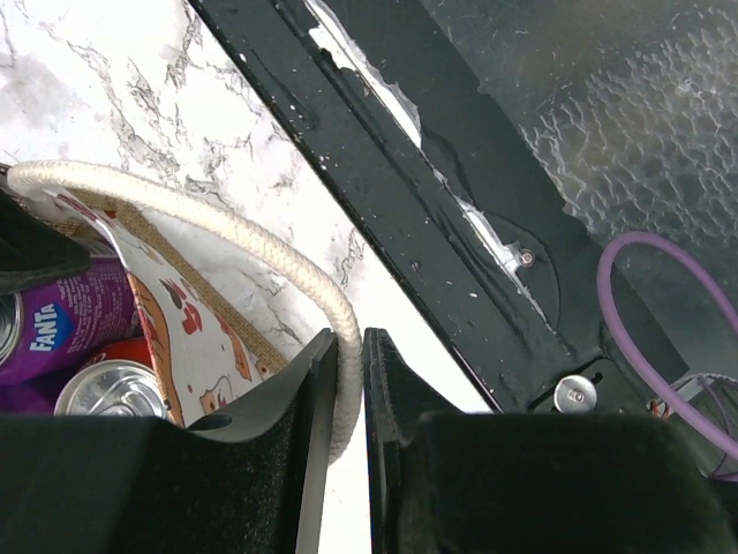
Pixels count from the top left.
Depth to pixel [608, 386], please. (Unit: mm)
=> Around 313 mm.
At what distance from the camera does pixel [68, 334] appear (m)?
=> Around 0.200 m.
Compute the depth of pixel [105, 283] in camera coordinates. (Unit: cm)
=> Around 22.1 cm.
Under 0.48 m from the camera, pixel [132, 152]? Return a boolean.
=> True
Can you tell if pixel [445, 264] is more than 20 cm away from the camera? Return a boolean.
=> True
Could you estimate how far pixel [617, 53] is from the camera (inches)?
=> Around 12.3 in.
